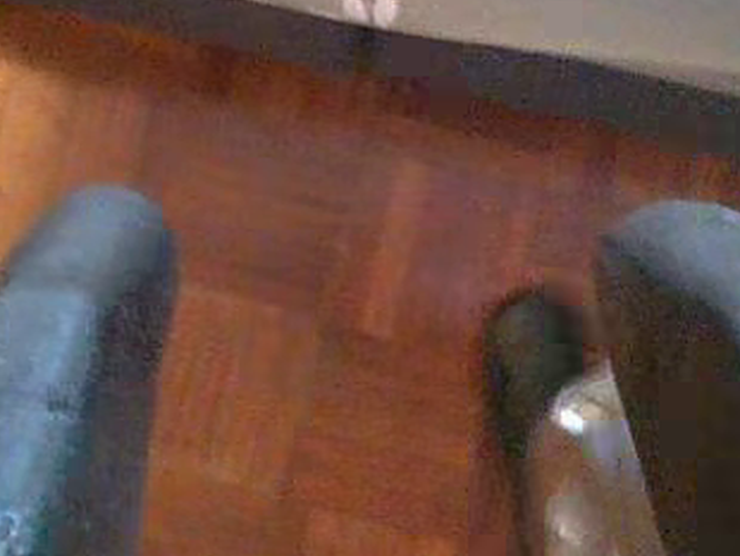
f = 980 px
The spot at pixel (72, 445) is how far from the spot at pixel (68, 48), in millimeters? 644 millimeters
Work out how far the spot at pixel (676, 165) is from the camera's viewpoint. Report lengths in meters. 0.669 meters
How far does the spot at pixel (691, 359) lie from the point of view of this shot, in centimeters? 8.5 centimeters
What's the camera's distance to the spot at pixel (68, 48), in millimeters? 653 millimeters
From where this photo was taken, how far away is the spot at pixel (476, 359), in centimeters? 68.0 centimeters
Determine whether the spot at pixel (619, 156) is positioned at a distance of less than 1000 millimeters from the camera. yes
